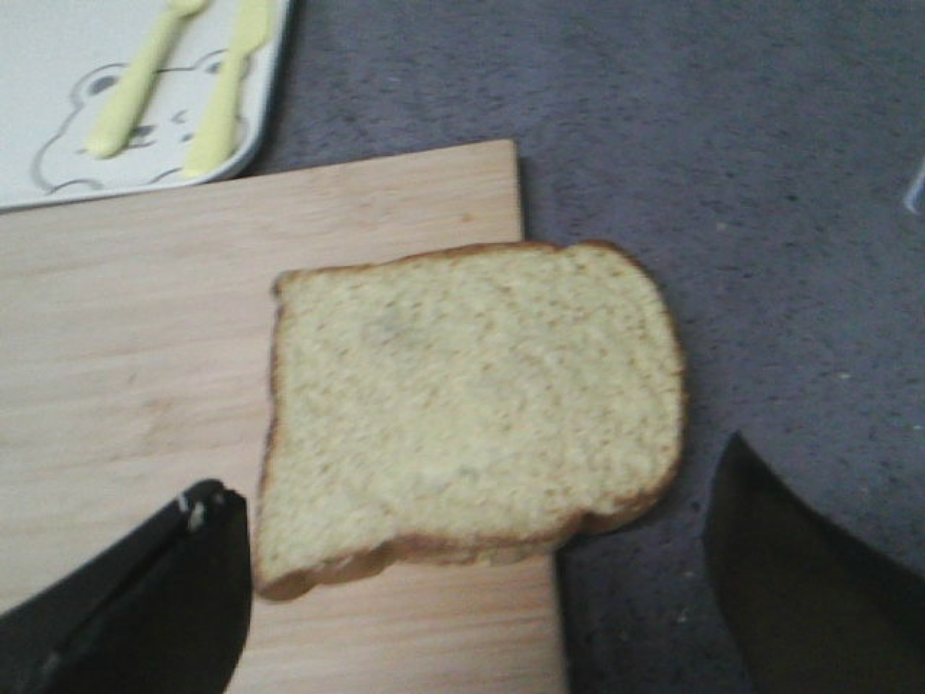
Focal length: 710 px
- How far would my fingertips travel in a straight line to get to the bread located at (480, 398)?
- around 12.2 centimeters
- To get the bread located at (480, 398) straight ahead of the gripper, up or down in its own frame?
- down
